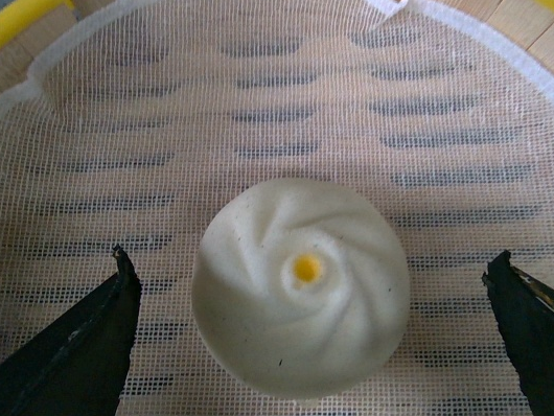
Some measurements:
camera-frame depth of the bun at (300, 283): 0.09 m
